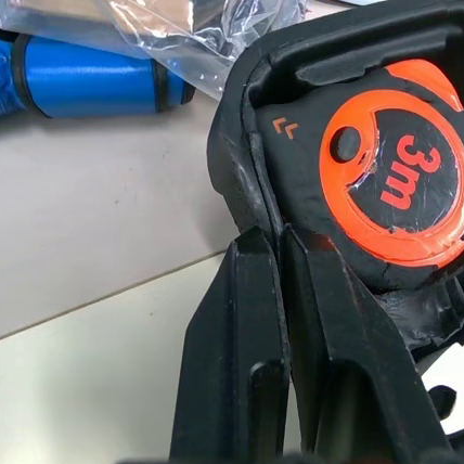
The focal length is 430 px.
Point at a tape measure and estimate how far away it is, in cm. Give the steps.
Location: (378, 168)
Opposite edges: (351, 83), (418, 285)
Apparent size = sqrt((418 - 351)**2 + (285 - 83)**2) = 213 px
True size ~ 5.3 cm
Distance from the camera = focal length * true size / apparent size = 430 * 5.3 / 213 = 10.7 cm
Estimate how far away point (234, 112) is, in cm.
10.0
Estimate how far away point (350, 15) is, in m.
0.11
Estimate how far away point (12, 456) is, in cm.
11.9
